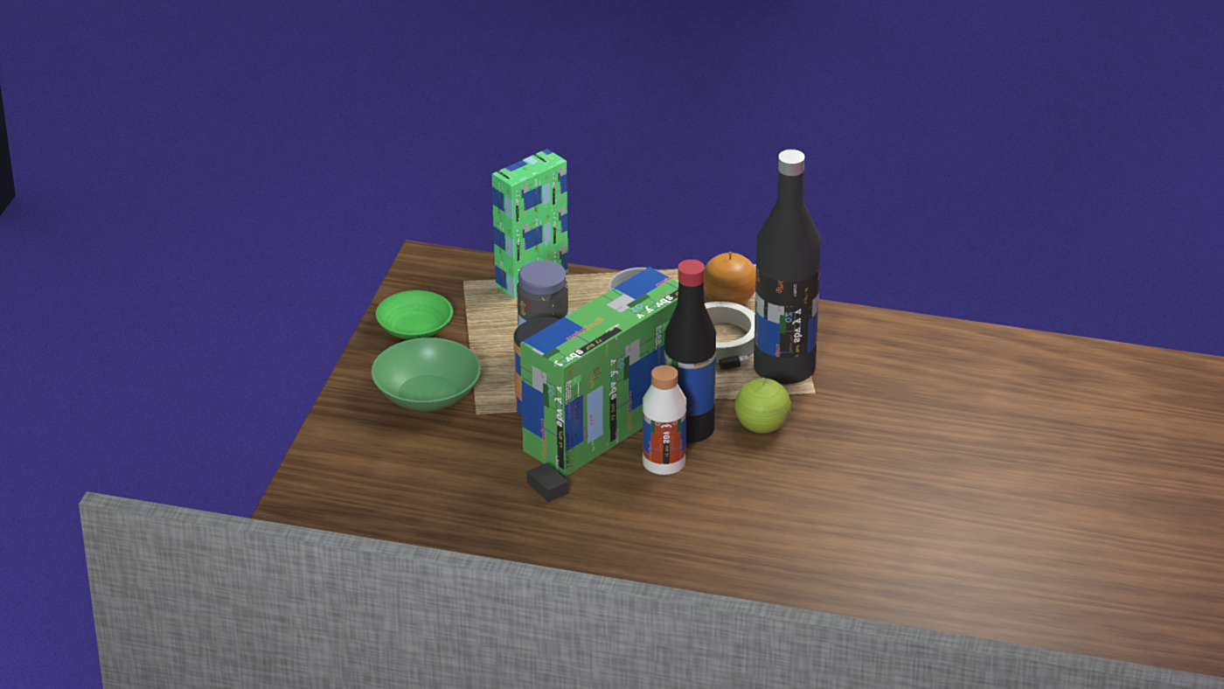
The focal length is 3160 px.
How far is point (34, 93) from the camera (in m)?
6.179
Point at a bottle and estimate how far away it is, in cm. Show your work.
Position in the image: (787, 281)
Endpoints: (756, 265), (819, 267)
Span in pixels = √((819 - 756)² + (267 - 265)²) = 63 px
Real span ≈ 7.4 cm
Distance = focal length × real span / span in pixels = 3160 × 7.4 / 63 = 371.2 cm
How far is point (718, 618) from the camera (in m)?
2.994
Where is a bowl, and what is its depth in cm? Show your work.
Position in the image: (426, 373)
Endpoints: (372, 374), (479, 374)
Span in pixels = 479 - 372 = 107 px
Real span ≈ 12.9 cm
Distance = focal length × real span / span in pixels = 3160 × 12.9 / 107 = 381.0 cm
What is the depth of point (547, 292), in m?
3.769
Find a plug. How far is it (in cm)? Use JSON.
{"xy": [733, 362], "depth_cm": 384.0}
